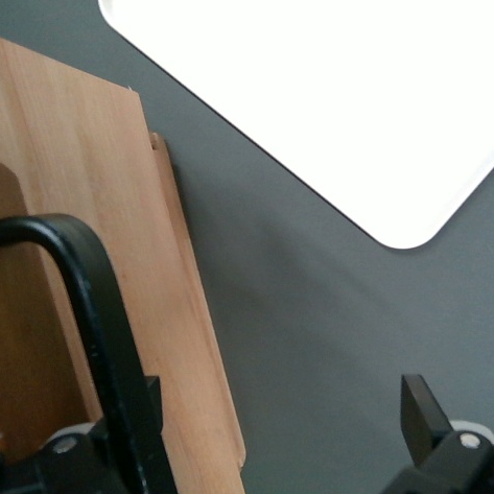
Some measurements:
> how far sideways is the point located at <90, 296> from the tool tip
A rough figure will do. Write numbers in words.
left by forty-seven millimetres
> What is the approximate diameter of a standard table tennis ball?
About 40 mm
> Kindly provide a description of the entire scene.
A plain grey surface forms the background, with a smooth wooden object on the left and a bright white, round-cornered shape at the upper right. Black mechanical parts appear at the lower left and lower right, including a curved black bar that passes in front of the wood.
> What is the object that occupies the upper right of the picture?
A flat white panel-like object with rounded corners
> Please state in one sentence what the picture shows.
The picture shows a light brown wooden object and a bright white shape with rounded corners against a plain grey surface, with black gripper parts at the lower edges.
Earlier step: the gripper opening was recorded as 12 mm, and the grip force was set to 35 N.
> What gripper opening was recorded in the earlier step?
12 mm
